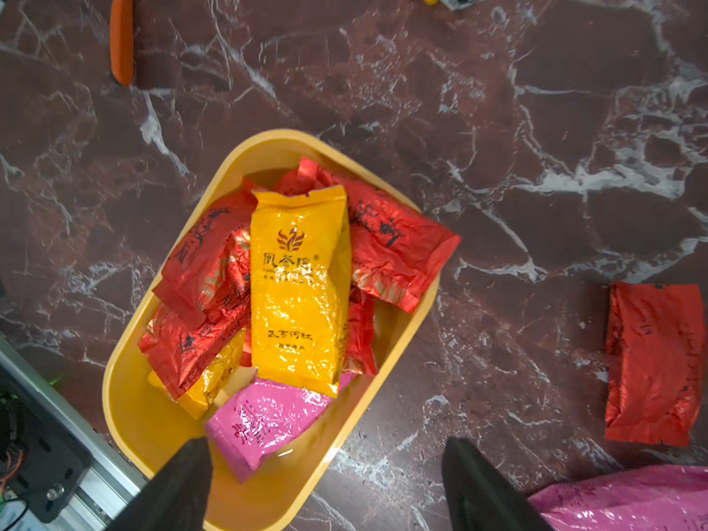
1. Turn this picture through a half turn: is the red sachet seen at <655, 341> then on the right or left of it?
left
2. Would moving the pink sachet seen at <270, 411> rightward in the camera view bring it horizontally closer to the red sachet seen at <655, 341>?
yes
